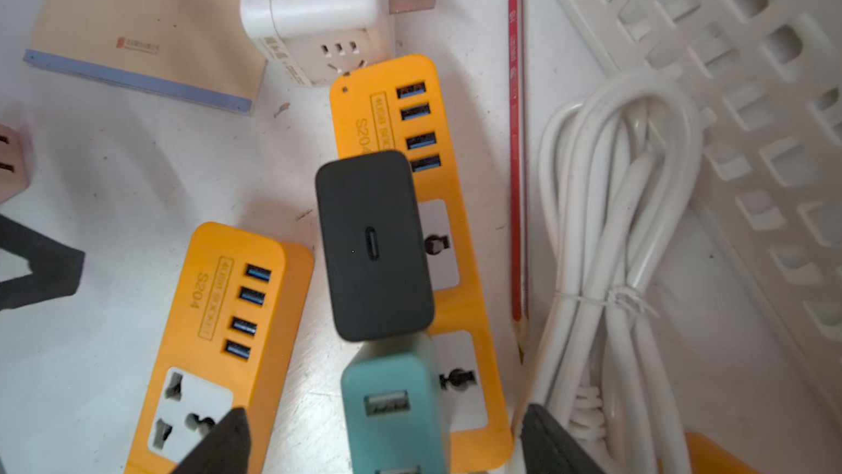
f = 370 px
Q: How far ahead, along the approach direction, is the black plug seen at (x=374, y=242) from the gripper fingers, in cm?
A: I'd say 2.6 cm.
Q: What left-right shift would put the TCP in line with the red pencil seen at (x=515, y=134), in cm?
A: About 6.0 cm to the right.
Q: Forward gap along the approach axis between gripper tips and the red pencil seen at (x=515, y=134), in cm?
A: I'd say 11.4 cm.
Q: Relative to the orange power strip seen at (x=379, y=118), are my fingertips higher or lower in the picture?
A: In the picture, the fingertips appear lower than the orange power strip seen at (x=379, y=118).
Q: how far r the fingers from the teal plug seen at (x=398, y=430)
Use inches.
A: The teal plug seen at (x=398, y=430) is 0.2 in away.
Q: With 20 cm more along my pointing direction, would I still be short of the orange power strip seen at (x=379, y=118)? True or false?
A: false
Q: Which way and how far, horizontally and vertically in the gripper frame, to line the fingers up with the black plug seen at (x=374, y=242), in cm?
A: To line the gripper up with the black plug seen at (x=374, y=242) in its own frame, it should move 0.5 cm to the left and 3.7 cm up.
